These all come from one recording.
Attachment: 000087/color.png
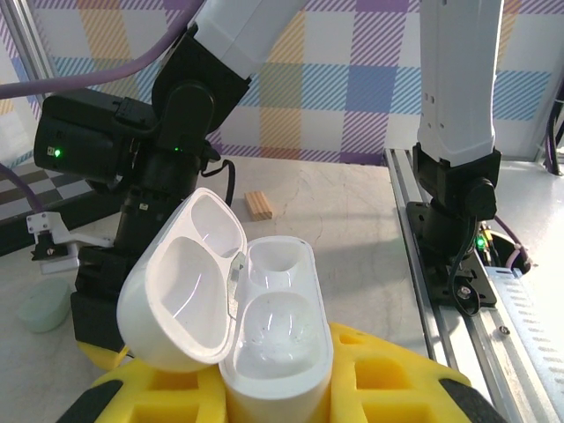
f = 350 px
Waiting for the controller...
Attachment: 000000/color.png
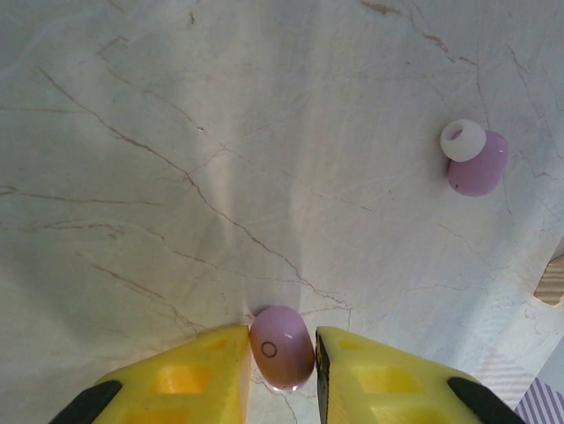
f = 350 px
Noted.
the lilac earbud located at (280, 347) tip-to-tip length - 2 centimeters
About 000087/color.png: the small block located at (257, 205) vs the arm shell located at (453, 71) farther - The small block
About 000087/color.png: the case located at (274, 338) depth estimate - 6 centimeters
